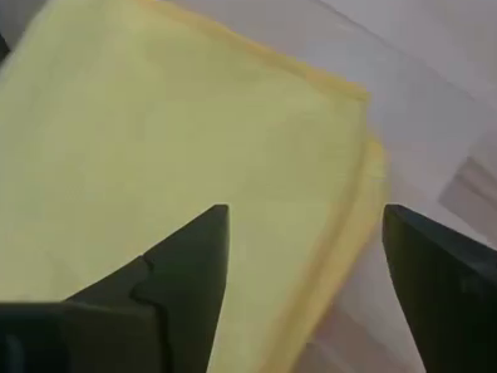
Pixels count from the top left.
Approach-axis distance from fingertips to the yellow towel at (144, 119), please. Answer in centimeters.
7.8 centimeters
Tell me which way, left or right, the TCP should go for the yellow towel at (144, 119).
left
